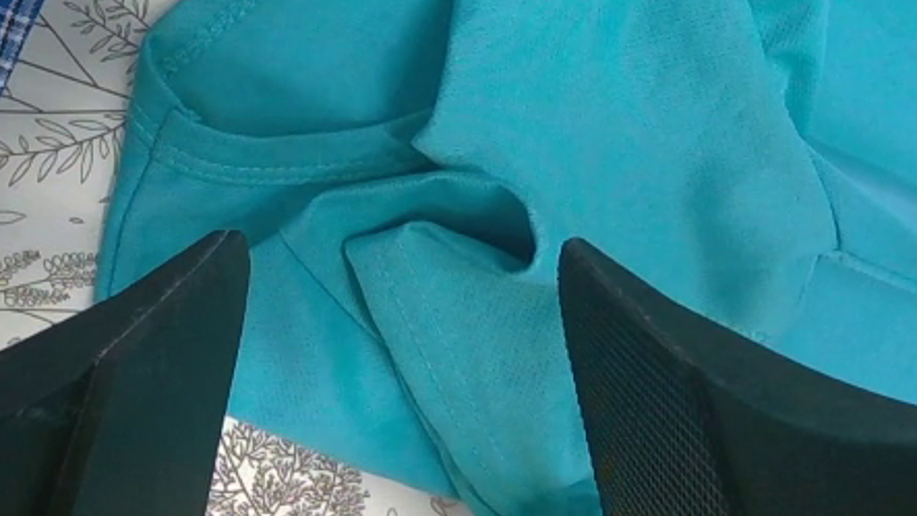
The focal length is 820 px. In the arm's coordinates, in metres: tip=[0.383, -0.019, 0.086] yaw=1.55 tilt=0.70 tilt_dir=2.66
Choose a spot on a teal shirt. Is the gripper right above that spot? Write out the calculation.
Teal shirt: at (671, 17)
Spot straight below the gripper: (316, 169)
Offset right in the image ≈ 0.099 m
Offset up in the image ≈ 0.035 m
Image right, in the arm's axes = (cos(yaw), sin(yaw)) = (cos(1.55), sin(1.55)) = (0.021, 1.000)
Image up, in the arm's axes = (-sin(yaw), cos(yaw)) = (-1.000, 0.021)
Move = offset right * image right + offset up * image up = 0.099 * (0.021, 1.000) + 0.035 * (-1.000, 0.021) = (-0.033, 0.100) m
New position = tip + move = (0.383, -0.019) + (-0.033, 0.100) = (0.350, 0.081) m
Distance to move = sqrt((-0.033)^2 + 0.100^2) = 0.105 m
Lined up (within 0.02 m)? 0.105 >= 0.02, so no
